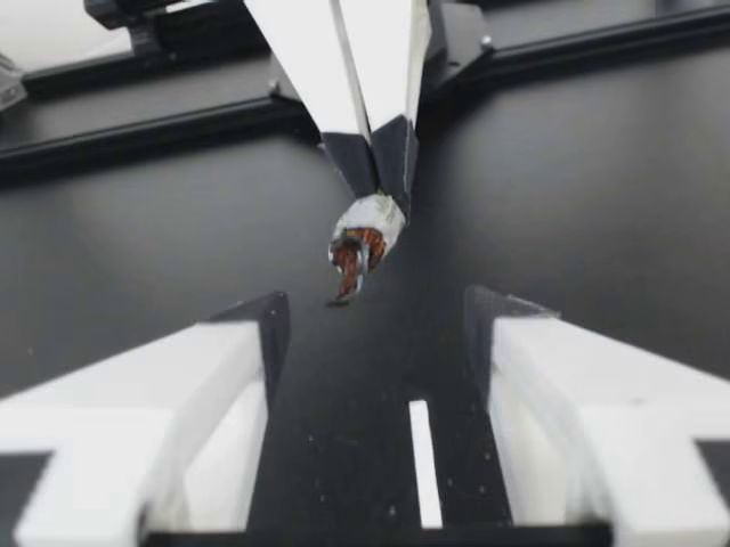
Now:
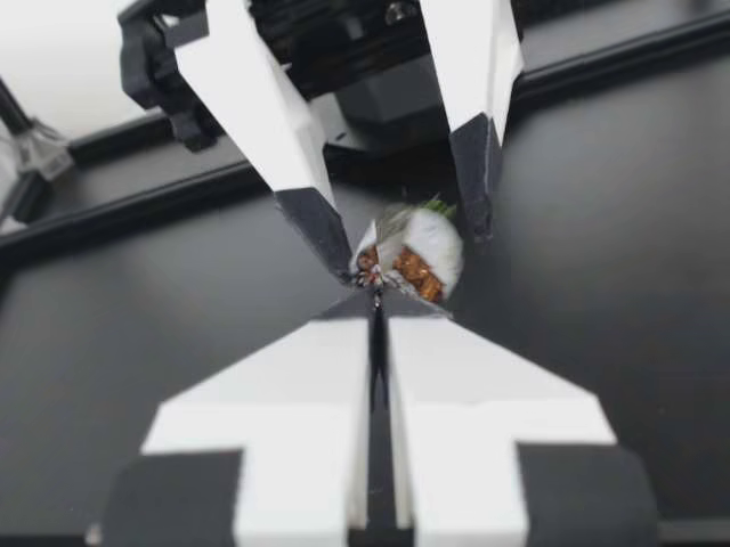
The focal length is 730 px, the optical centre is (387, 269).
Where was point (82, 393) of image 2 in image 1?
[18, 327]
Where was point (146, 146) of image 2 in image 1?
[105, 86]
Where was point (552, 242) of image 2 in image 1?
[503, 217]
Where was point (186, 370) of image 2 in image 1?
[127, 313]
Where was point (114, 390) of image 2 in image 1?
[51, 326]
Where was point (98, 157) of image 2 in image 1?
[54, 93]
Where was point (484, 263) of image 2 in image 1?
[434, 232]
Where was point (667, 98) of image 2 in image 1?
[628, 90]
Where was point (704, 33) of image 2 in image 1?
[669, 31]
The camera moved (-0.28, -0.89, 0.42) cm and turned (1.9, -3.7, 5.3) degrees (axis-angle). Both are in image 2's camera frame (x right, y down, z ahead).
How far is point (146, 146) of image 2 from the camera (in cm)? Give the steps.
Same point in image 1: (105, 86)
Lens distortion: small
Without the rotation = (105, 86) rotated by (-1.9, 3.7, -5.3) degrees = (146, 139)
Parallax in y = 139 - 146 = -7 px, too small to triangulate
Depth by eye: about 78.8 cm
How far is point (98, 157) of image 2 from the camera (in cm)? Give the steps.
Same point in image 1: (54, 93)
Lens distortion: small
Without the rotation = (54, 93) rotated by (-1.9, 3.7, -5.3) degrees = (98, 151)
Parallax in y = 151 - 157 = -6 px, too small to triangulate
Depth by eye: about 80.7 cm
